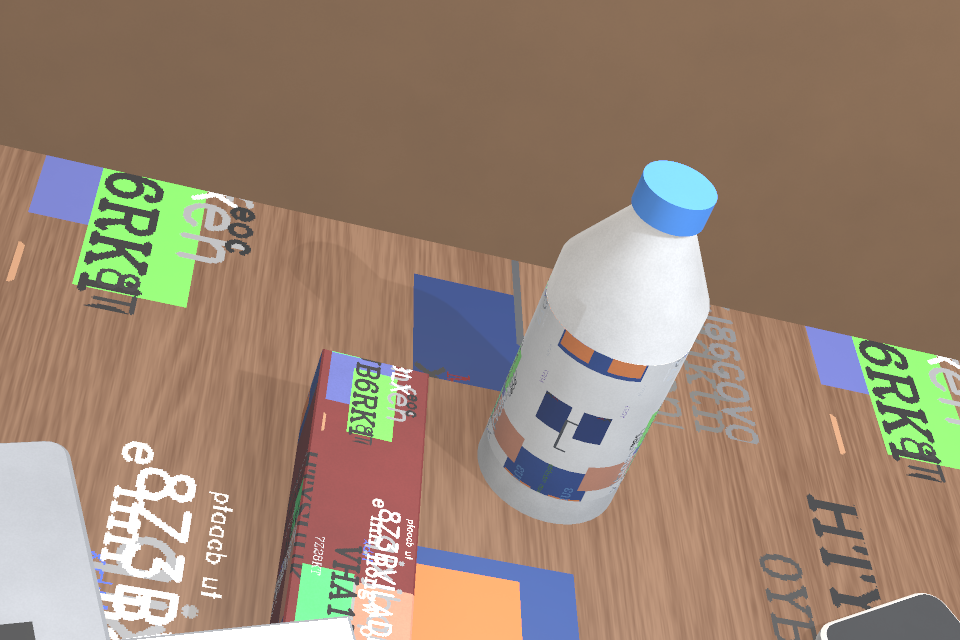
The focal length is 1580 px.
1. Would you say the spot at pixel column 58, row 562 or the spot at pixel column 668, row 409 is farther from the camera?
spot at pixel column 668, row 409
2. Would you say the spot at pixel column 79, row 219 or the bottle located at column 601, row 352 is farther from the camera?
spot at pixel column 79, row 219
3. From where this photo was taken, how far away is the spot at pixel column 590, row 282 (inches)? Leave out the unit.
24
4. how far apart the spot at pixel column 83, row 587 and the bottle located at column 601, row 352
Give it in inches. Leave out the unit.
8
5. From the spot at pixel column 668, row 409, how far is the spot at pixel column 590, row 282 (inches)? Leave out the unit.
6
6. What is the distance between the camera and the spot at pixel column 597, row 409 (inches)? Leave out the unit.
25
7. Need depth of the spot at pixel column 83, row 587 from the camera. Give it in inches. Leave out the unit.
22
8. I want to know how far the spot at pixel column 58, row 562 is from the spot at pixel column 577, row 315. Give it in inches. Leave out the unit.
8
